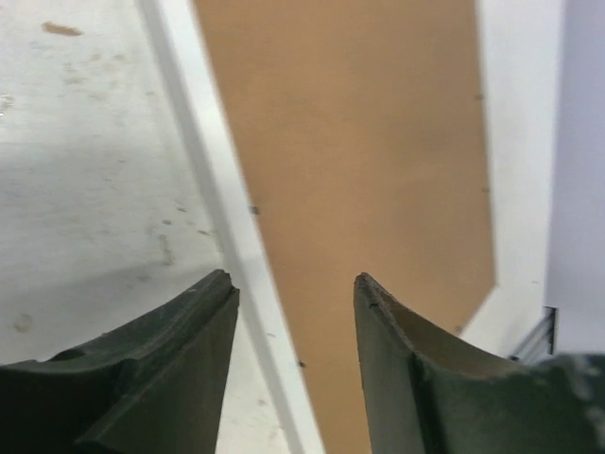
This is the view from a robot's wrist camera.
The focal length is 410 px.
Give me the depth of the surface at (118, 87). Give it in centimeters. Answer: 16.8
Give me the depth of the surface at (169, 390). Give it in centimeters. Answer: 8.0
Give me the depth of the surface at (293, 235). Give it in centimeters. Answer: 23.8
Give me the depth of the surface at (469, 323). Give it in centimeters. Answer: 45.5
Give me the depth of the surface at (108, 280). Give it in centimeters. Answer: 17.2
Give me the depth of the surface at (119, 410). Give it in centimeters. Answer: 6.0
